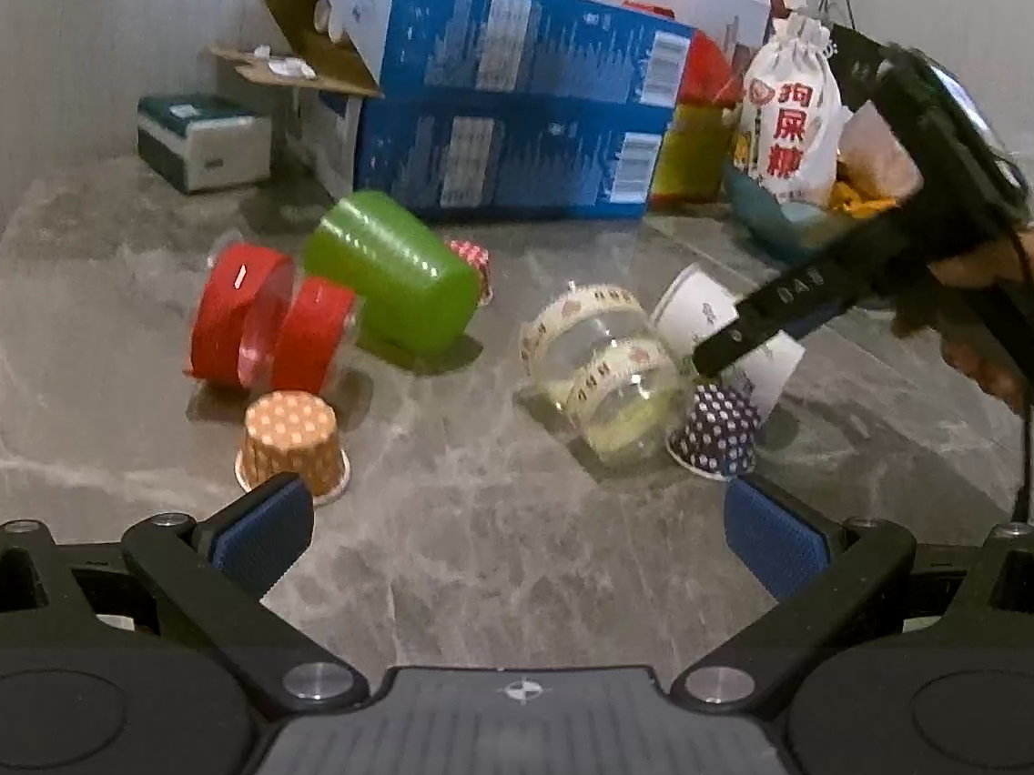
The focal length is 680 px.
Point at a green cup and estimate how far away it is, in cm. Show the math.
Location: (418, 289)
Opposite edges: (326, 215), (459, 335)
Apparent size = √((459 - 326)² + (335 - 215)²) = 179 px
Actual size ≈ 9.6 cm
Distance from the camera = focal length × actual size / apparent size = 680 × 9.6 / 179 = 36.5 cm
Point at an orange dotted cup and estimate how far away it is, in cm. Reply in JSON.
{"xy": [291, 433], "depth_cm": 24.7}
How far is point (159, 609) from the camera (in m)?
0.075
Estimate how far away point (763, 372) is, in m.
0.332
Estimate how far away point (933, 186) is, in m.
0.226
